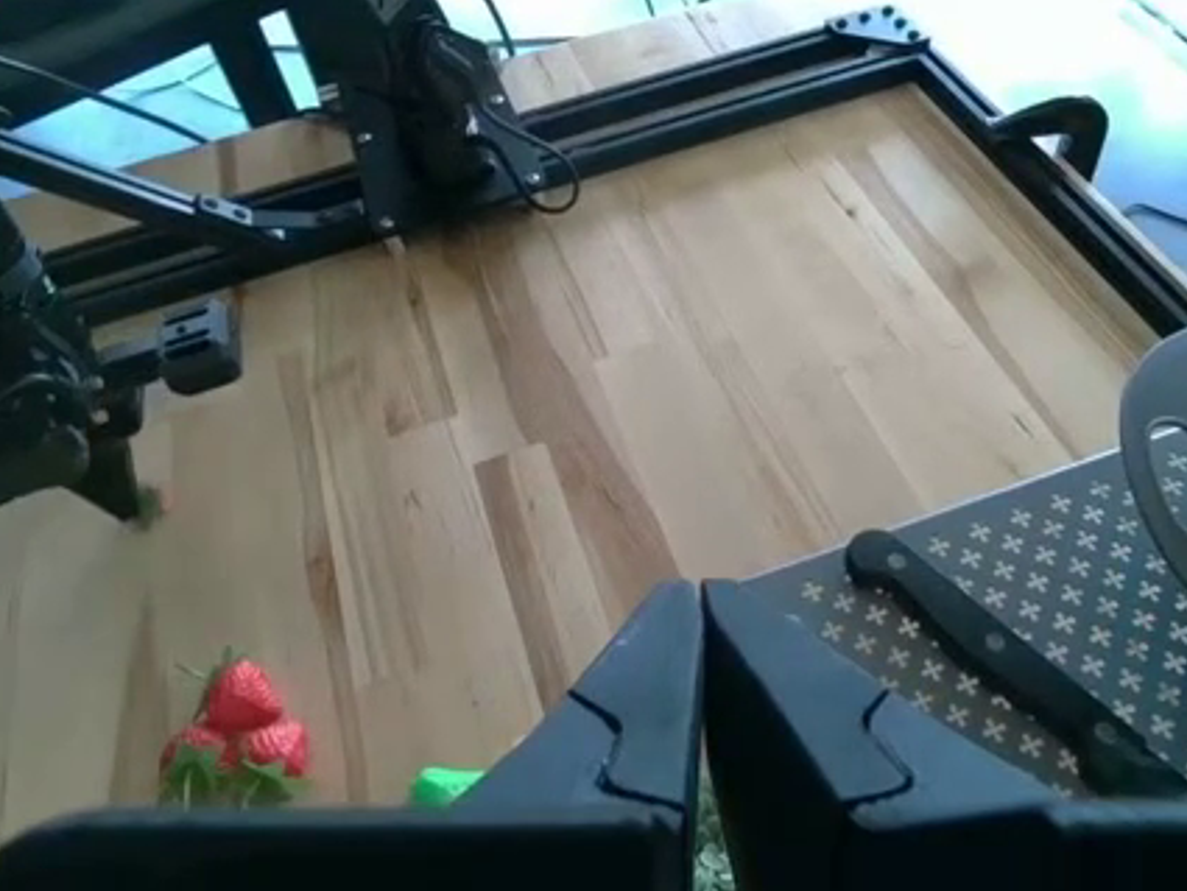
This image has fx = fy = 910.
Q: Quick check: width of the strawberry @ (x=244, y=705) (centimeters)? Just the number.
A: 4
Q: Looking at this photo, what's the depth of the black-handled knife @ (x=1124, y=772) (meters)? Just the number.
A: 0.26
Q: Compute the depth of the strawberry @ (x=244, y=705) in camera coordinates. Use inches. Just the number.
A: 17
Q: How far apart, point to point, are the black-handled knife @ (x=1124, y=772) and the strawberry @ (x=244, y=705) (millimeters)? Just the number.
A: 366
